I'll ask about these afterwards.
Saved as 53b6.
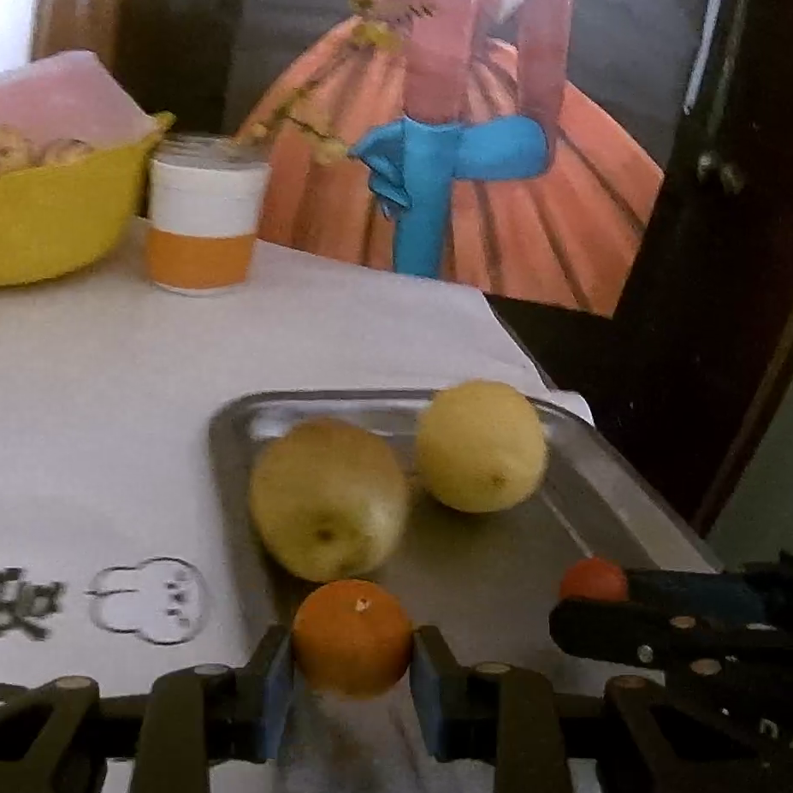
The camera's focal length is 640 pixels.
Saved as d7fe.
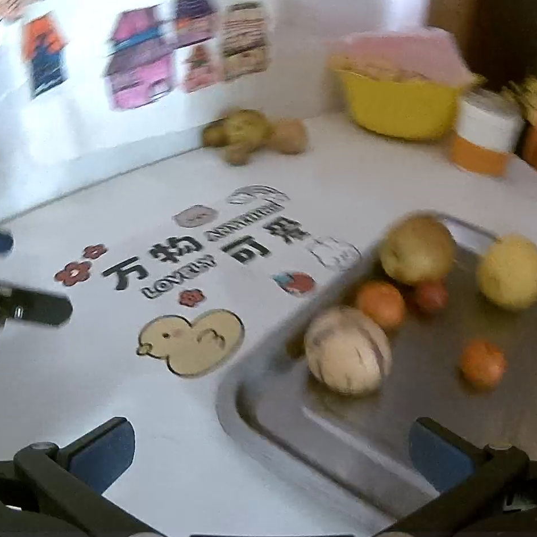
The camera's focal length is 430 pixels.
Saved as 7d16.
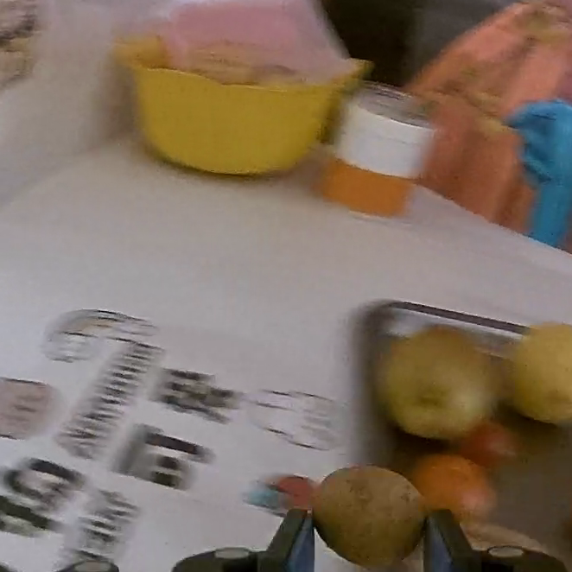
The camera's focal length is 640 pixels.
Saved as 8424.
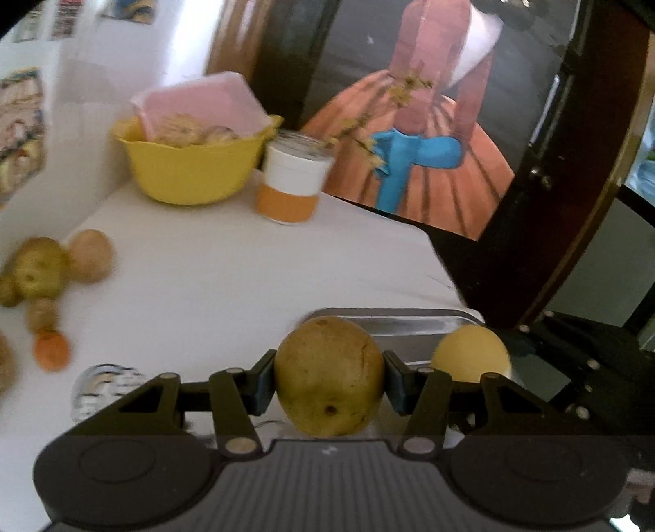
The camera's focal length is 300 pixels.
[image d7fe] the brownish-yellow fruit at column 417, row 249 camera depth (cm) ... 29.7
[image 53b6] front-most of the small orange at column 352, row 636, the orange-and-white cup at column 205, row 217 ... small orange
